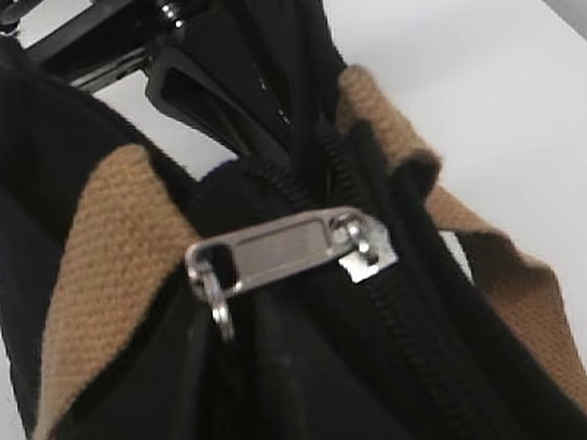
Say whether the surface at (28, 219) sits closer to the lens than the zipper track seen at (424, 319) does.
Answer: no
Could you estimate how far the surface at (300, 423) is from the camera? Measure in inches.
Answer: around 3.2 in
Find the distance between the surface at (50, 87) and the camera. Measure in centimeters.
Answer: around 13.5 cm
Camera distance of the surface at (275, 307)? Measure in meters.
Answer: around 0.110 m
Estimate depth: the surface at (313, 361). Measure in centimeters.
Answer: around 9.5 cm
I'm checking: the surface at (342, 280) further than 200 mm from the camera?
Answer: no
